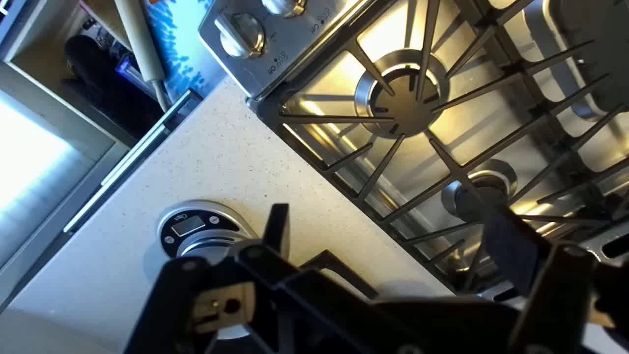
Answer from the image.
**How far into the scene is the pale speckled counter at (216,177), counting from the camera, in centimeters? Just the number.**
56.0

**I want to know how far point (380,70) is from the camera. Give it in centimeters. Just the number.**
48.9

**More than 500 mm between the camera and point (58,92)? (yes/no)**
Yes

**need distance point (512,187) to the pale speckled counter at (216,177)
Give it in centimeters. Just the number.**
47.8

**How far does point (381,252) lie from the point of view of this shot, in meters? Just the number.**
0.647

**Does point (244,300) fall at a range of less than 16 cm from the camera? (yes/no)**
Yes

